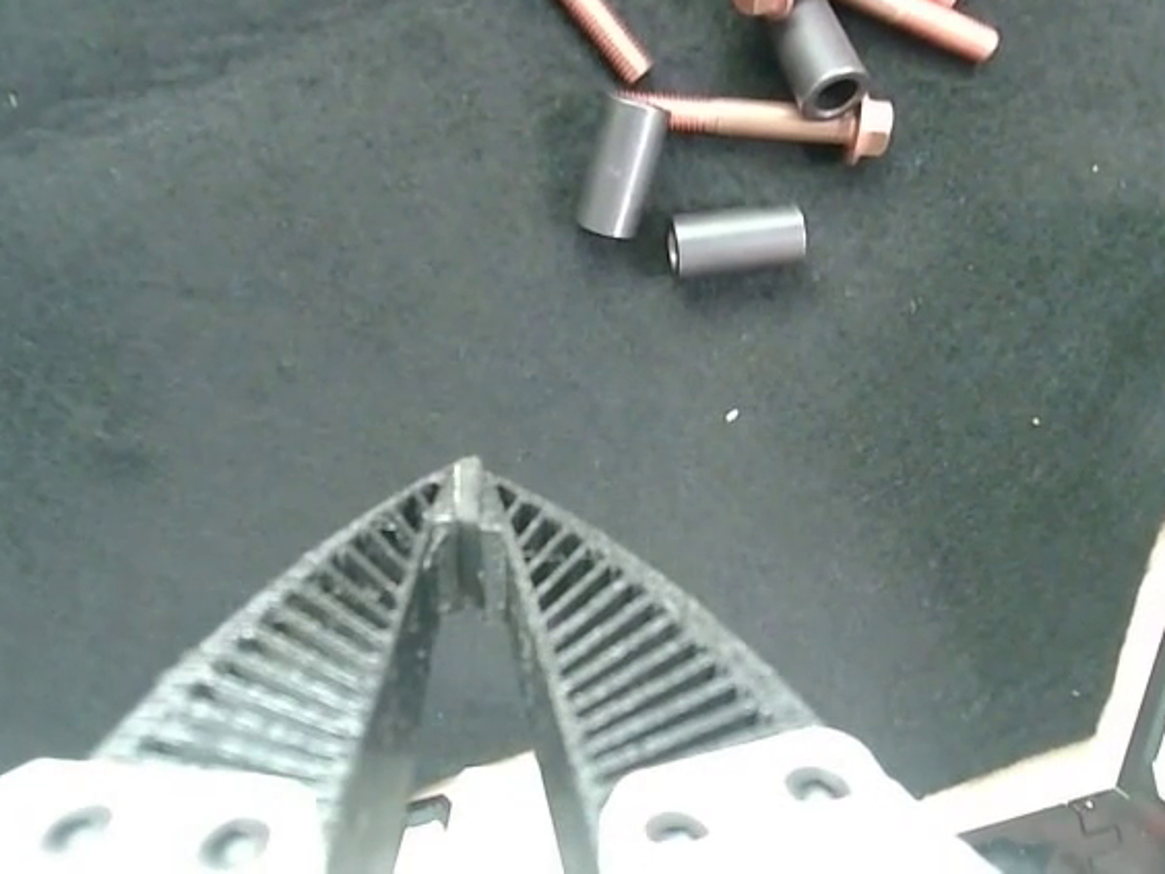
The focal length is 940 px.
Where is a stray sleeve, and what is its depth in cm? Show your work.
Position in the image: (734, 242)
Edges: (667, 248), (806, 230)
Size in the image = √((806 - 667)² + (248 - 230)²) = 140 px
Actual size ≈ 3.7 cm
Distance = focal length · actual size / size in the image = 940 · 3.7 / 140 = 24.8 cm
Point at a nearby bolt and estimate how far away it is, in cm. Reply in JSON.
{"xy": [746, 116], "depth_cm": 24.4}
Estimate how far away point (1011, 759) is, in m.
0.254
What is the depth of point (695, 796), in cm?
7.6
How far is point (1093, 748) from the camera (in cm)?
25.5
